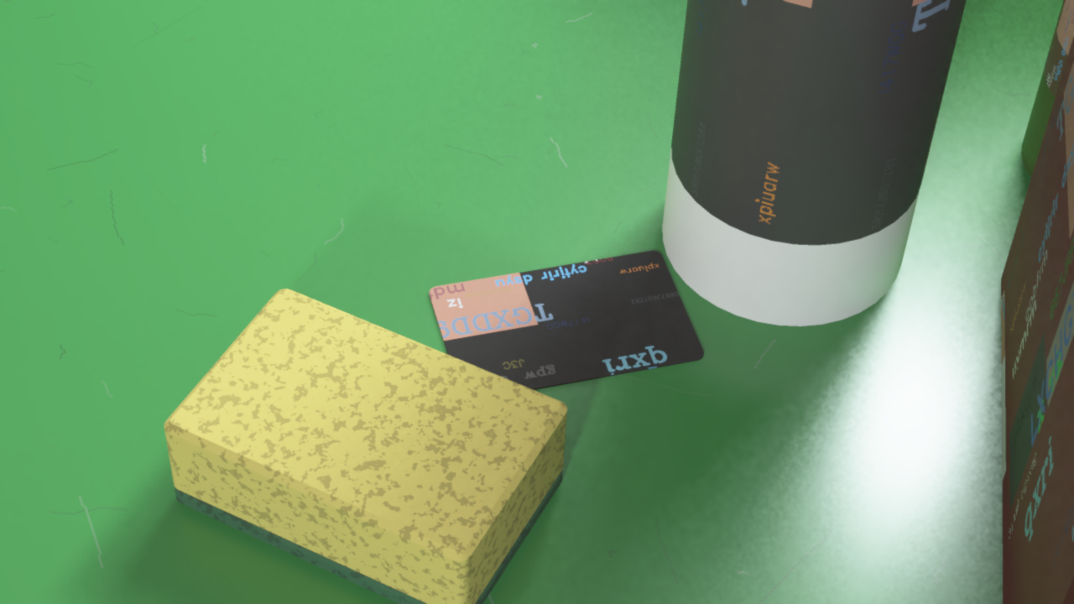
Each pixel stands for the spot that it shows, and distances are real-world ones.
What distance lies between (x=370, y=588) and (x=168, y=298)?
145 millimetres

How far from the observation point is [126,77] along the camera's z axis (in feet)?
2.464

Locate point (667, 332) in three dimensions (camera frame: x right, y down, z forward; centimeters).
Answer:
(4.5, 1.1, 66.6)

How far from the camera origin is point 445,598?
0.570m

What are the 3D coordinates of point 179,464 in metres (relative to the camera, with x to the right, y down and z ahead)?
(-0.110, 0.050, 0.592)

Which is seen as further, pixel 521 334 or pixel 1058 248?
pixel 521 334

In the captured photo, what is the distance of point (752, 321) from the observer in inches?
26.46

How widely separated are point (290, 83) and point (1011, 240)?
0.282 meters

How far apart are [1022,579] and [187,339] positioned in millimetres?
287

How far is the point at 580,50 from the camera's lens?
30.38 inches

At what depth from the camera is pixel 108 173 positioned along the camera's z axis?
0.713 meters

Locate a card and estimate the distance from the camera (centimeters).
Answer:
[569, 321], 66.8 centimeters

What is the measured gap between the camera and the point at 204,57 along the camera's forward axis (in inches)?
29.96

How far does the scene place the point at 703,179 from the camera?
2.116 ft

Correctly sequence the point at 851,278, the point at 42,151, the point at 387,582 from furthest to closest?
the point at 42,151 → the point at 851,278 → the point at 387,582

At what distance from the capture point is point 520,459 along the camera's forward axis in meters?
0.578

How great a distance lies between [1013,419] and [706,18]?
0.537 ft

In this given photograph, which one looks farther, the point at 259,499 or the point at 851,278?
the point at 851,278
